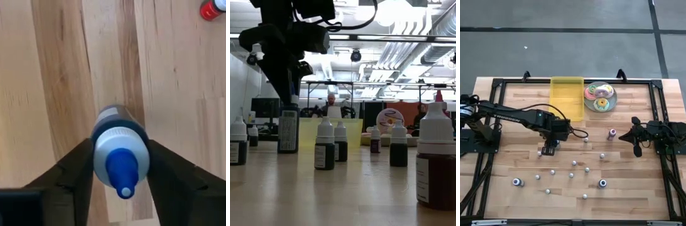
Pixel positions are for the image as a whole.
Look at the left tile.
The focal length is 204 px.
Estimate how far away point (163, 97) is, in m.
0.182
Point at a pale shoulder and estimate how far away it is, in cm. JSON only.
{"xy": [98, 147], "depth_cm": 9.0}
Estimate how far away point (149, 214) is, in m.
0.198
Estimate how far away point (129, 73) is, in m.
0.179
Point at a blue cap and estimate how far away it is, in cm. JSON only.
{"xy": [118, 154], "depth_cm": 8.6}
